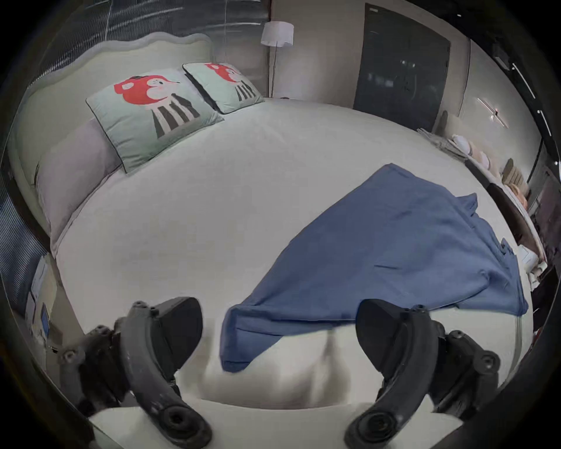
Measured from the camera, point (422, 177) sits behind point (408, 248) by fifteen centimetres.
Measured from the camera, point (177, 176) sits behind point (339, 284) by thirteen centimetres.
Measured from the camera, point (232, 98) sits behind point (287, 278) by forty-nine centimetres.
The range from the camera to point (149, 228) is twenty centimetres.
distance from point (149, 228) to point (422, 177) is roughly sixty-one centimetres
